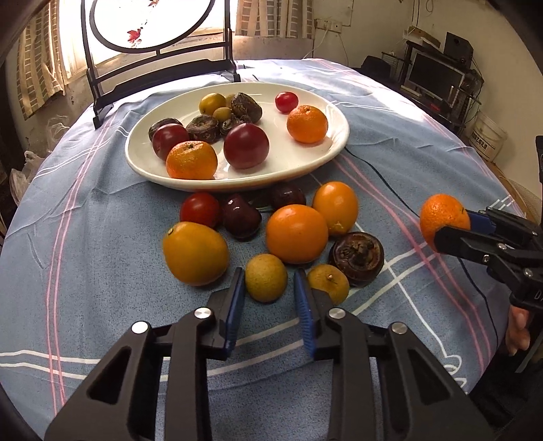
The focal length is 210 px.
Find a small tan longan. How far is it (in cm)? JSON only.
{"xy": [265, 277], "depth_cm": 11.1}
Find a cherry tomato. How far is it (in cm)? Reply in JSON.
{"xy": [199, 209], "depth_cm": 13.6}
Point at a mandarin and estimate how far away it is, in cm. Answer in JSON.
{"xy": [443, 217], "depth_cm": 10.0}
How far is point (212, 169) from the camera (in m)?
0.160
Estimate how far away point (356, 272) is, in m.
0.117
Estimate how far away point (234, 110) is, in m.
0.220
